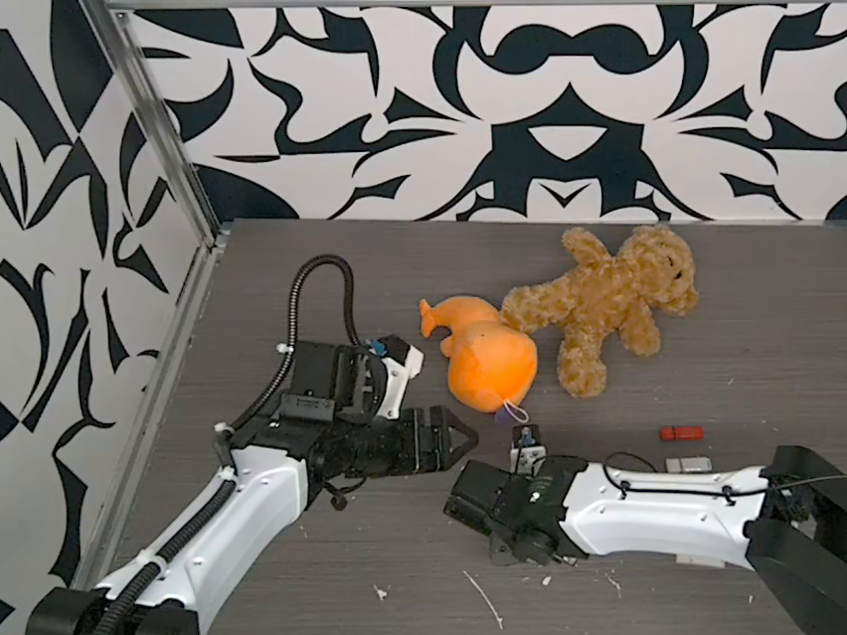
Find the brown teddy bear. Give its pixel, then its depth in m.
(624, 288), 1.061 m
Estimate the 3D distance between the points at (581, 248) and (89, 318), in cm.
64.4
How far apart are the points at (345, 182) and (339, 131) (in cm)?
9.4
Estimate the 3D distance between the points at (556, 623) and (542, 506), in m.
0.266
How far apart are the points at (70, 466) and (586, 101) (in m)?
0.829
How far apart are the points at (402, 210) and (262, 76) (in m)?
0.300
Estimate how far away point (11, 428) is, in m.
0.823
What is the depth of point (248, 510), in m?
0.538
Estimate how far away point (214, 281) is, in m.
1.194
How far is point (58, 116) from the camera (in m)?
0.894
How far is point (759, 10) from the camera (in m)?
0.985
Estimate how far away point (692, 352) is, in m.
1.085
